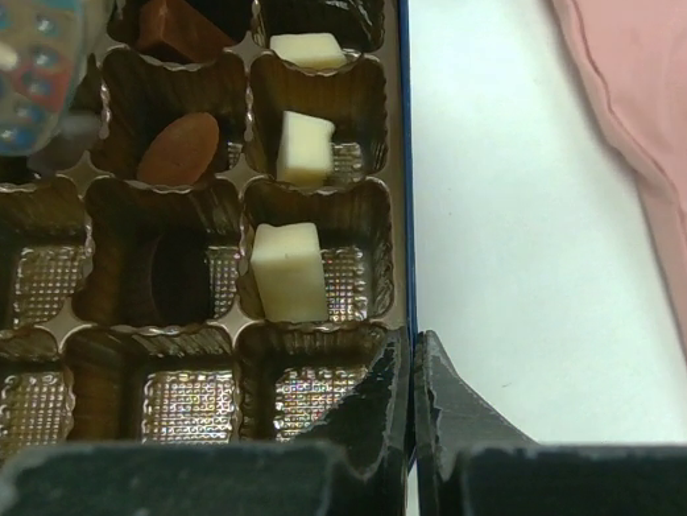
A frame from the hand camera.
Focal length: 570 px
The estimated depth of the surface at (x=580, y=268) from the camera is 0.277 m.
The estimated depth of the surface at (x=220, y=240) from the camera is 0.201 m.
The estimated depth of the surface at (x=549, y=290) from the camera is 0.270 m.
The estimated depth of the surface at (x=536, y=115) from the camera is 0.295 m.
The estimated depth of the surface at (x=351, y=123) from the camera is 0.195 m.
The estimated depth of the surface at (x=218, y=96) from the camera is 0.194 m.
